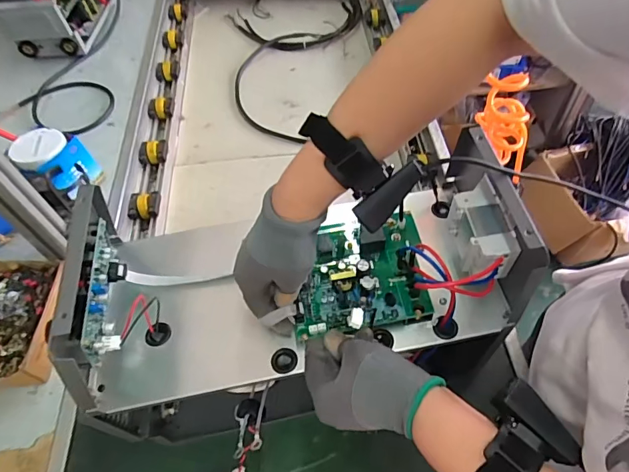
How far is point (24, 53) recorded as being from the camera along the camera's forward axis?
113.2 centimetres

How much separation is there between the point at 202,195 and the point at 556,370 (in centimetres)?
76.2

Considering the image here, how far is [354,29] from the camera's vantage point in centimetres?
132.1

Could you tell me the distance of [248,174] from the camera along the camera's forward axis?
98.8 centimetres

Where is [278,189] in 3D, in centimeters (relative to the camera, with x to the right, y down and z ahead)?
(-2.9, -3.8, 36.0)

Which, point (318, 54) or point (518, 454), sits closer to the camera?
point (518, 454)

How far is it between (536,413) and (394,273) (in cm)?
18.8

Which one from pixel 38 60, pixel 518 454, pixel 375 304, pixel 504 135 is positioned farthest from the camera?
pixel 38 60

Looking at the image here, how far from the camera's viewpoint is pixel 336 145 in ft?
1.124

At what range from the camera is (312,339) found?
439 millimetres

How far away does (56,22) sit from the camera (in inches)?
42.20

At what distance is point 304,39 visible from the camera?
131.2 centimetres

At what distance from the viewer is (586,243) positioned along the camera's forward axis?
148.2 cm

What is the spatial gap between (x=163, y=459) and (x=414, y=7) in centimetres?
124.7

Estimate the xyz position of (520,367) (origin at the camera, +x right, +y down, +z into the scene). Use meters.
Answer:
(0.293, 0.186, 0.600)

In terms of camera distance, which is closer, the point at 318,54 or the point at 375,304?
the point at 375,304

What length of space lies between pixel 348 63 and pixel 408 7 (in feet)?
0.765

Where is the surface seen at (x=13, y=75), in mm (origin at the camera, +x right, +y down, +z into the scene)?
(-727, -392, 1139)

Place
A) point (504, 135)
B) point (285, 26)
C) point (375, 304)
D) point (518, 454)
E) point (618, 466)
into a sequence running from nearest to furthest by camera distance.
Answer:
point (618, 466)
point (518, 454)
point (375, 304)
point (504, 135)
point (285, 26)

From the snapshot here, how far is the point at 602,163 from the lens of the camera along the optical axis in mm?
1606

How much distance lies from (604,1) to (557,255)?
60.53 inches

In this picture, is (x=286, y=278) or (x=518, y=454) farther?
(x=286, y=278)

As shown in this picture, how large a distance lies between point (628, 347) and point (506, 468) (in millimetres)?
133
